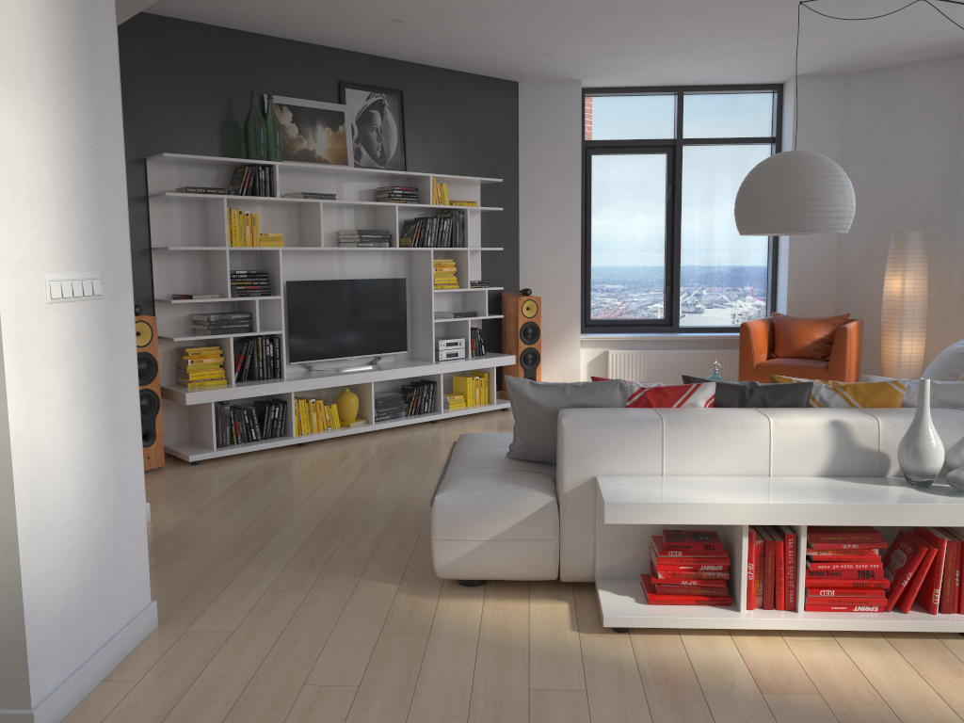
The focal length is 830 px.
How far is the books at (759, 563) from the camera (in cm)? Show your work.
Edge pixels: (759, 531), (758, 608)
True span ≈ 28.5 cm
Span in pixels = √((759 − 758)² + (608 − 531)²) = 77 px
Depth = focal length × true span ÷ span in pixels = 830 × 28.5 ÷ 77 = 307.2 cm
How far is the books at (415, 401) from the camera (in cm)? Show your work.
Edge pixels: (416, 384), (415, 414)
True span ≈ 25.6 cm
Span in pixels = √((416 − 415)² + (414 − 384)²) = 30 px
Depth = focal length × true span ÷ span in pixels = 830 × 25.6 ÷ 30 = 708.3 cm
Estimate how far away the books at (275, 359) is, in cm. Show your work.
Edge pixels: (274, 335), (276, 379)
True span ≈ 32.0 cm
Span in pixels = √((276 − 274)² + (379 − 335)²) = 44 px
Depth = focal length × true span ÷ span in pixels = 830 × 32.0 ÷ 44 = 603.6 cm
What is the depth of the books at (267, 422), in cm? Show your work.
Edge pixels: (268, 401), (264, 439)
True span ≈ 27.9 cm
Span in pixels = √((268 − 264)² + (439 − 401)²) = 38 px
Depth = focal length × true span ÷ span in pixels = 830 × 27.9 ÷ 38 = 609.4 cm
